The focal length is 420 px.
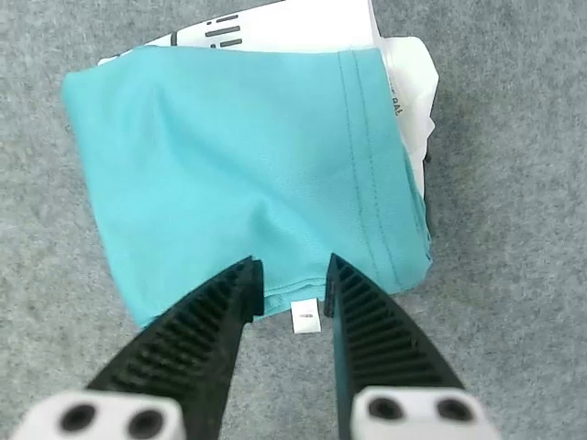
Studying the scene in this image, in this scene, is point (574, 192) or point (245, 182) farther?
point (574, 192)

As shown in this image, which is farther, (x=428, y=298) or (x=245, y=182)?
(x=428, y=298)

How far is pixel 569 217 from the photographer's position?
28.4cm

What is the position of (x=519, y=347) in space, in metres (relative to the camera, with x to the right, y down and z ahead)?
(0.159, 0.092, 0.288)

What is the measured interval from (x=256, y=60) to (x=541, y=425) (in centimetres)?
30.9

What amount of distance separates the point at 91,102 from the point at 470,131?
22.9 cm

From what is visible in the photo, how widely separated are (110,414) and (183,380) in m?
0.016

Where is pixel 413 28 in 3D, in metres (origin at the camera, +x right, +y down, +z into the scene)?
(0.081, -0.121, 0.272)

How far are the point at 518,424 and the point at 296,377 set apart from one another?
160 millimetres

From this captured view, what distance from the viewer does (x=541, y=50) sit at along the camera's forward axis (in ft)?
0.901

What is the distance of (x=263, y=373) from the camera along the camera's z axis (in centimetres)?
28.4

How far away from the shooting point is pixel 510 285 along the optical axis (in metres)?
0.285

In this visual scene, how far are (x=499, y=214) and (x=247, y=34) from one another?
0.199 meters

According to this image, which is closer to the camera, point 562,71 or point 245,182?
point 245,182

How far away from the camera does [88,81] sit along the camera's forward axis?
20.7 centimetres

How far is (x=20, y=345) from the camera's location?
27.6cm

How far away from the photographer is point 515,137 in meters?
0.279

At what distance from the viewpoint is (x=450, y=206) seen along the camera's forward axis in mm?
280

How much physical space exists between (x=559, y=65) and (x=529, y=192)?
86 mm

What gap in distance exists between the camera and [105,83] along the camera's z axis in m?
0.203

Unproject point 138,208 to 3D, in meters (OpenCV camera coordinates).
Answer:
(-0.076, -0.003, 0.212)
